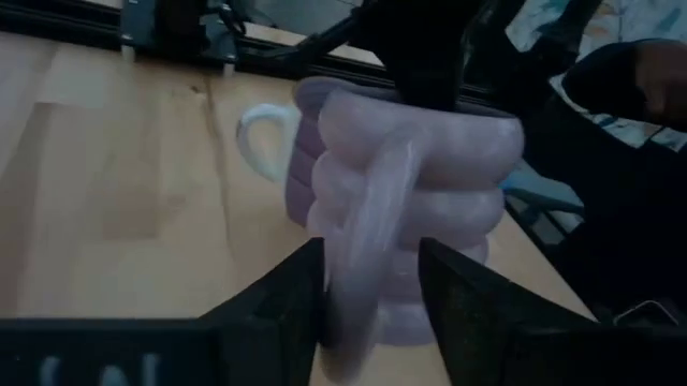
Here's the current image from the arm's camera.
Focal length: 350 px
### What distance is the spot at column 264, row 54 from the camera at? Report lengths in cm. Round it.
45 cm.

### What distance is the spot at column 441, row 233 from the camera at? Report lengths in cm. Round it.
13 cm.

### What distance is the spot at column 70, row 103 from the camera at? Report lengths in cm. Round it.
30 cm.

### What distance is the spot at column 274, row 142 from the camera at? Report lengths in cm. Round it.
36 cm.

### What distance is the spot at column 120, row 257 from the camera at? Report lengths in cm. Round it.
22 cm.

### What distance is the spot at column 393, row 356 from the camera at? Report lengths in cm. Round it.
24 cm.

